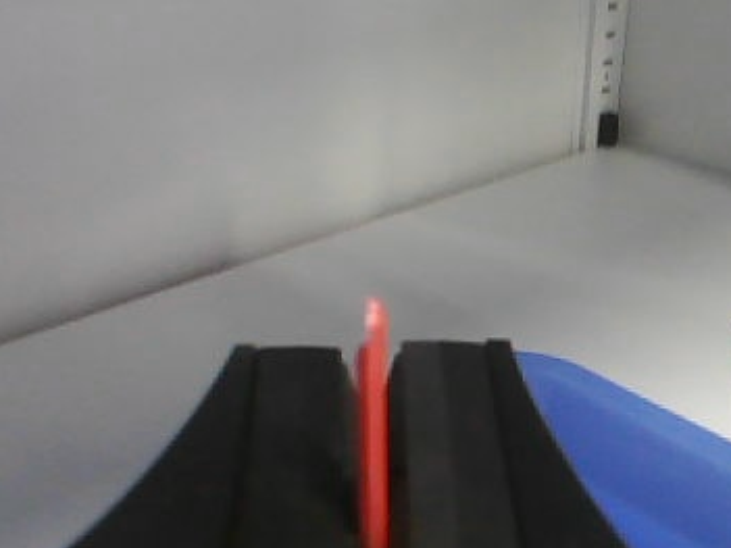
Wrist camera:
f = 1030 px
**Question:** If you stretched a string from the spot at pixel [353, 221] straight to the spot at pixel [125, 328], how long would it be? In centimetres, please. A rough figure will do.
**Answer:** 17 cm

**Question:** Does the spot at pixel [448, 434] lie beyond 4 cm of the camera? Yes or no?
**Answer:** Yes

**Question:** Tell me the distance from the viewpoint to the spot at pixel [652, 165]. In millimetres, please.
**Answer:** 690 mm

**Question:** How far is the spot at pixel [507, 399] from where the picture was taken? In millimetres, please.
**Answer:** 109 mm

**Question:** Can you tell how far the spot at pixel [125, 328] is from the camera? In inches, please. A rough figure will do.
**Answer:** 19 in

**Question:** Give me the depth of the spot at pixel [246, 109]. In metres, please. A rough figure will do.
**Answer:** 0.53 m

